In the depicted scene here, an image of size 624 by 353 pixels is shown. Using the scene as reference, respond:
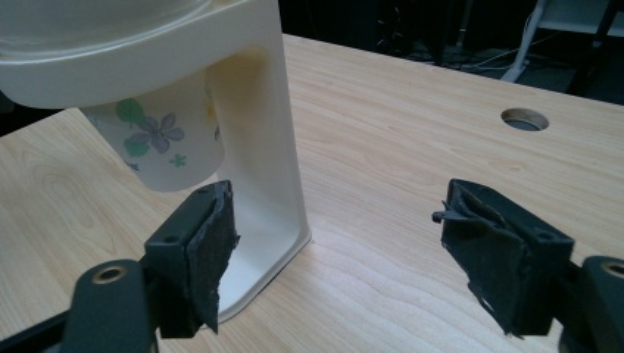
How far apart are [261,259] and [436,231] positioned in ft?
0.467

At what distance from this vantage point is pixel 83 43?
112 mm

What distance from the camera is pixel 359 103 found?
1.314ft

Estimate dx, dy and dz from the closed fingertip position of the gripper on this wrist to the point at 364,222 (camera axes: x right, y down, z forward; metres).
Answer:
(0.036, 0.033, 0.160)

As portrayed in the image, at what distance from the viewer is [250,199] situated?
0.265m

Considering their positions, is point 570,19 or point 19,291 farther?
point 570,19

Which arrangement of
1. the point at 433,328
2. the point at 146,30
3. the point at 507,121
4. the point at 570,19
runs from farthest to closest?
1. the point at 570,19
2. the point at 507,121
3. the point at 433,328
4. the point at 146,30

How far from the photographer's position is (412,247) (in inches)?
9.88

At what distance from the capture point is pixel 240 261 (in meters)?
0.241

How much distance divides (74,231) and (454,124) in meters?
0.398

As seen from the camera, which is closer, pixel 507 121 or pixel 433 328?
pixel 433 328

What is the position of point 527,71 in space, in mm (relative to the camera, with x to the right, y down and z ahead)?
(1133, -550, 1664)

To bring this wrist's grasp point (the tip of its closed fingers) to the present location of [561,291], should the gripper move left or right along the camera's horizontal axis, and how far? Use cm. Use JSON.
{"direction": "right", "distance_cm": 4.1}

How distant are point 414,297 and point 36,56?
23.7cm

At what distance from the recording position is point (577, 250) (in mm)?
242

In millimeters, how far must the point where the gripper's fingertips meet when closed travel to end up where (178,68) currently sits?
81

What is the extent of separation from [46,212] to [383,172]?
1.075ft

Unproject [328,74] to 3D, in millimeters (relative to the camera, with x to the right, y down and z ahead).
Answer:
(25, -148, 465)

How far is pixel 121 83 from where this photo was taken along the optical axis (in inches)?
4.68

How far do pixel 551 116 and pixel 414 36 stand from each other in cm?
174.8

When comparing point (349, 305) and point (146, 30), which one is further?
point (349, 305)

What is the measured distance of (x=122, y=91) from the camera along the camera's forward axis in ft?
0.396

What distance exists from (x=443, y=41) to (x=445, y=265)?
162.4cm

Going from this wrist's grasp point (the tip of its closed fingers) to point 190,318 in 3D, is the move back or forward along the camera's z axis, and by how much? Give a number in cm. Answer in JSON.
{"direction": "back", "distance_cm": 4.3}

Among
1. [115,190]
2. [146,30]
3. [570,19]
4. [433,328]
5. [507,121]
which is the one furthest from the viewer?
[570,19]

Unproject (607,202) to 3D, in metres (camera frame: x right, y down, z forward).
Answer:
(0.254, 0.022, 0.273)

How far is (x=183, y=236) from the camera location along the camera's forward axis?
0.225 feet
